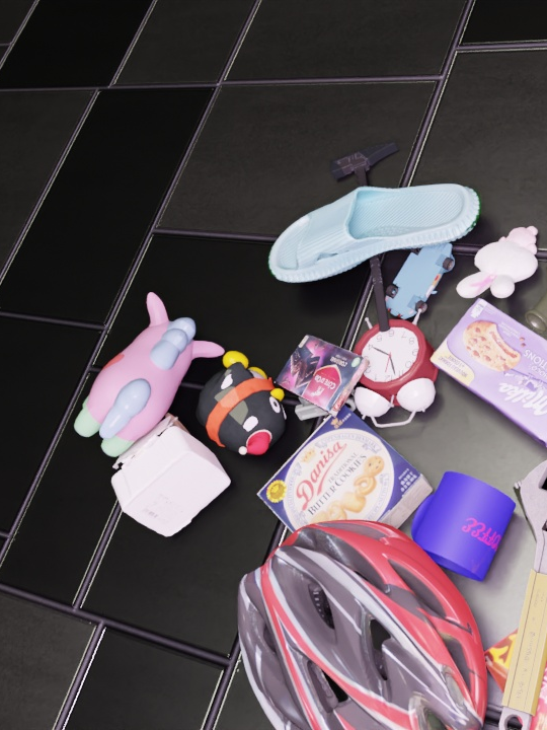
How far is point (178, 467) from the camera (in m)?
1.059
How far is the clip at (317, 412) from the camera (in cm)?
110.0
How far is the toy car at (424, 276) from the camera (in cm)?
112.8
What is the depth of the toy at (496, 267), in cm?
108.4
